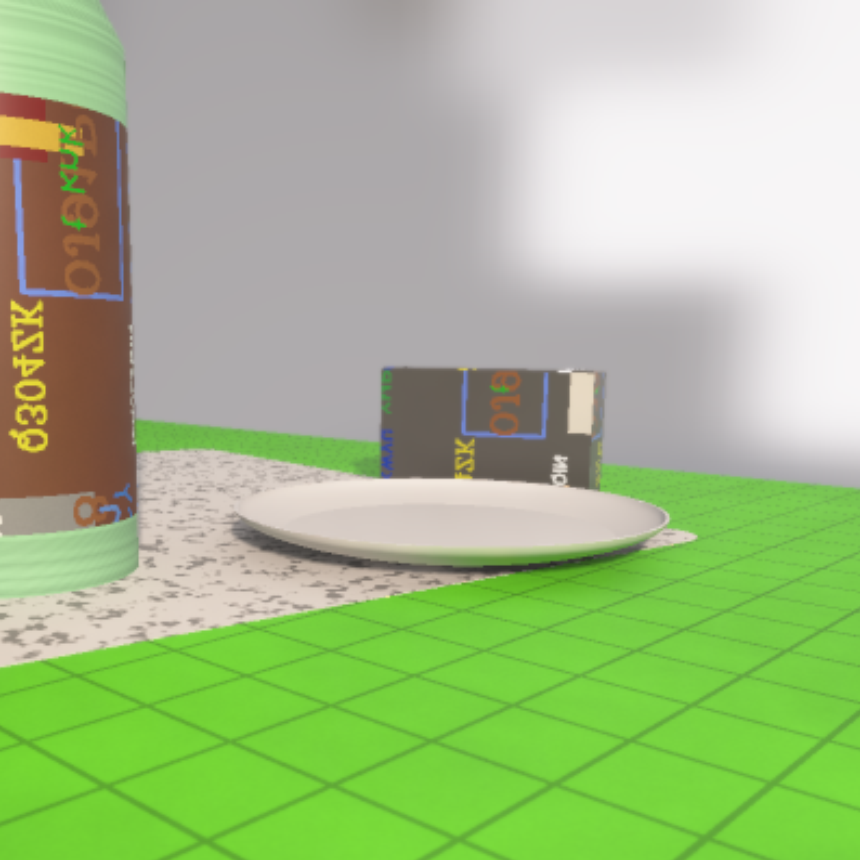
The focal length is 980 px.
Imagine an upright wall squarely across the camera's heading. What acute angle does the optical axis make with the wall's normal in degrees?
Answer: 4 degrees.
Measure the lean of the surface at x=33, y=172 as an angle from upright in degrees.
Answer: 0 degrees.
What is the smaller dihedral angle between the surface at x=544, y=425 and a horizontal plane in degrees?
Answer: 90 degrees.
